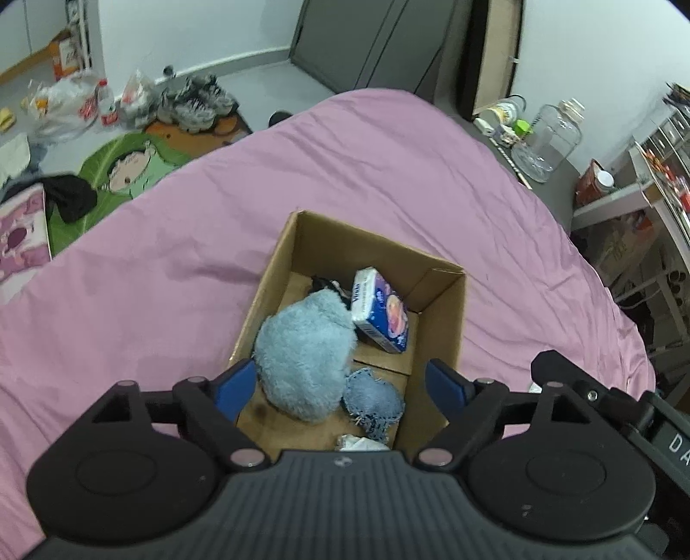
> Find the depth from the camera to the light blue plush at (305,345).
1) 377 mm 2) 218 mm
2
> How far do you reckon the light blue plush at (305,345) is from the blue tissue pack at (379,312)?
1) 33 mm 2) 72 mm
2
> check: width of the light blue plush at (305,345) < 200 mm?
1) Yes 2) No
1
